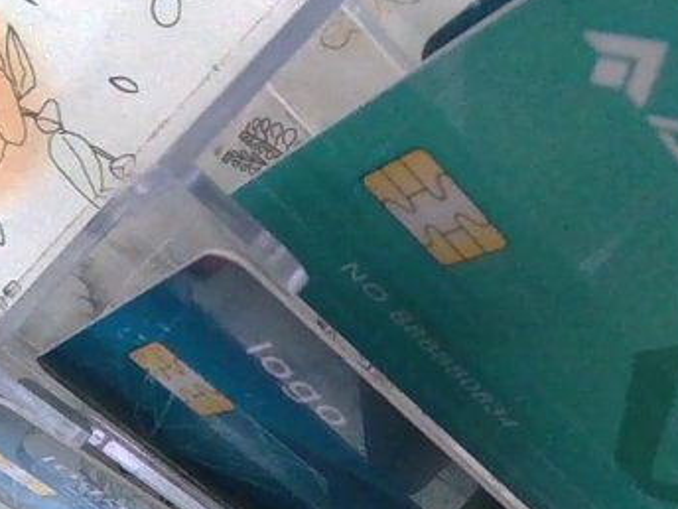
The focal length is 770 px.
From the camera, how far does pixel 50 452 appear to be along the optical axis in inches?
3.30

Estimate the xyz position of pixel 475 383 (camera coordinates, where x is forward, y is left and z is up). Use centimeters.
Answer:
(7.6, -1.4, -1.3)

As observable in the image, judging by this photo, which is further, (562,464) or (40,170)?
(40,170)

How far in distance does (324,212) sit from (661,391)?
33mm

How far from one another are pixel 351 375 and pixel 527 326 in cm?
1.6

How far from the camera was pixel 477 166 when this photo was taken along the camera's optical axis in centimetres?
5.6

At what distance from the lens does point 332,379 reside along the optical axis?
6.6 centimetres

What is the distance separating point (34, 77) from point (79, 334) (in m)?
0.05

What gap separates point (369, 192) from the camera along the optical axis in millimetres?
64

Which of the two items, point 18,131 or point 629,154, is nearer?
point 629,154

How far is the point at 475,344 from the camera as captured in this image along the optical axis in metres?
0.07

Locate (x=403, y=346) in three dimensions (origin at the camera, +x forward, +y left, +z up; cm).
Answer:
(7.7, -0.6, -0.9)

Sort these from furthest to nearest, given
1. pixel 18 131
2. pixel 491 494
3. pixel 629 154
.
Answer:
pixel 18 131 → pixel 491 494 → pixel 629 154

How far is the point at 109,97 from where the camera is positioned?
12.3 cm

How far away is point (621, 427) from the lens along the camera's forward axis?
0.07 metres

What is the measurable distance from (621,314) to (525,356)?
1.2 centimetres

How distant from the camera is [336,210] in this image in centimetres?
6.8
